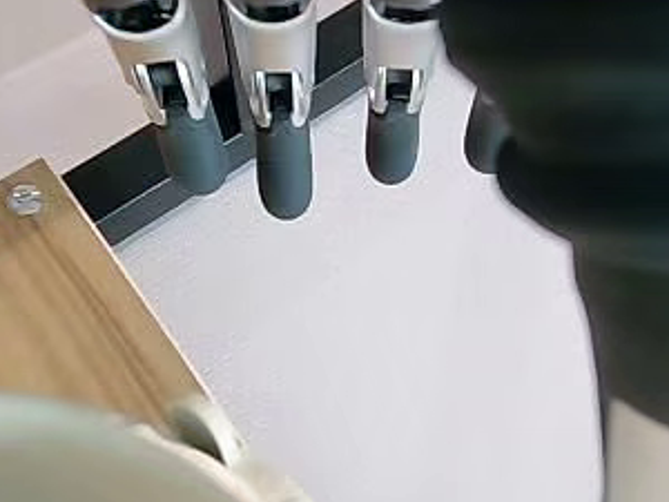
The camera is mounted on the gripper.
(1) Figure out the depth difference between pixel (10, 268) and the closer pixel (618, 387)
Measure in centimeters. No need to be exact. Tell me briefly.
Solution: 11 cm more distance.
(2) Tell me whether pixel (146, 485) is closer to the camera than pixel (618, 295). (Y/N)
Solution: N
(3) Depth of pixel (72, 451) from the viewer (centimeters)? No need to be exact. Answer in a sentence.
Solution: The camera is 10 cm from pixel (72, 451).
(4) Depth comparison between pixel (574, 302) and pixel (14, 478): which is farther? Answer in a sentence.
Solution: That would be pixel (574, 302).
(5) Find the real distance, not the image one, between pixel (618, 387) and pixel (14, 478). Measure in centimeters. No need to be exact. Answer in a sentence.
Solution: It's about 9 cm.
